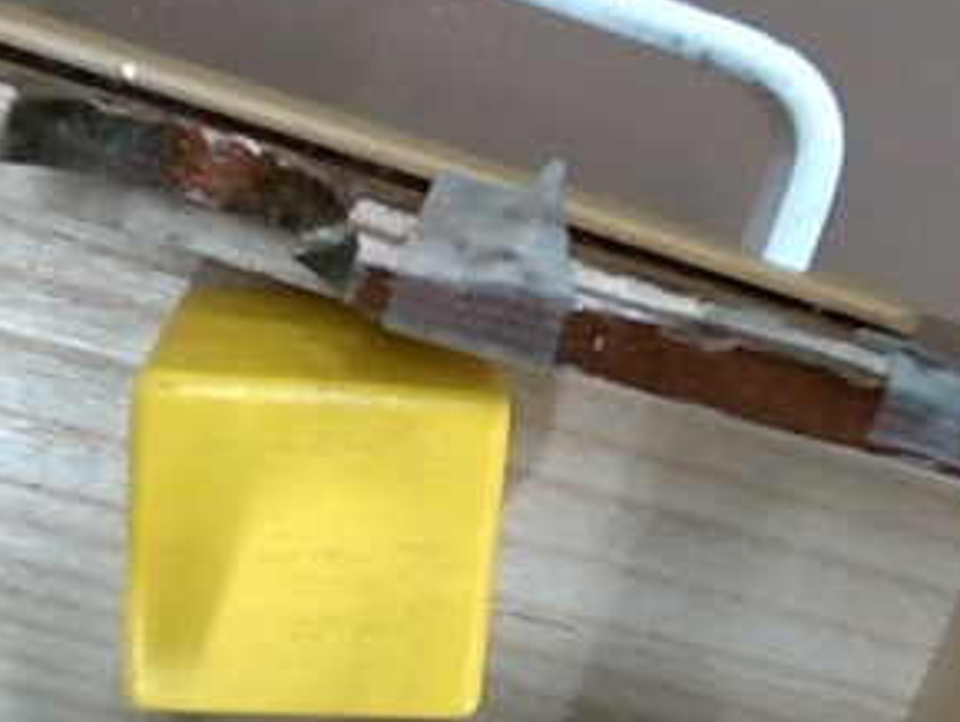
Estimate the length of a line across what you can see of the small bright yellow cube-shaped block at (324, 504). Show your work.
Actual size ~ 4.7 cm
Edge pixels: (130, 498), (497, 511)
Size in pixels = sqrt((497 - 130)**2 + (511 - 498)**2) = 367 px
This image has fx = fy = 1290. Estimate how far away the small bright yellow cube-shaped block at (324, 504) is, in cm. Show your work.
Depth = focal length * actual size / size in pixels = 1290 * 4.7 / 367 = 16.5 cm
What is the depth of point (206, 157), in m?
0.154
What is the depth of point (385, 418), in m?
0.162
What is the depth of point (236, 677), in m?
0.169
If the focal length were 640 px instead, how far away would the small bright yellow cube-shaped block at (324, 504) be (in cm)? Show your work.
Depth = focal length * actual size / size in pixels = 640 * 4.7 / 367 = 8.2 cm
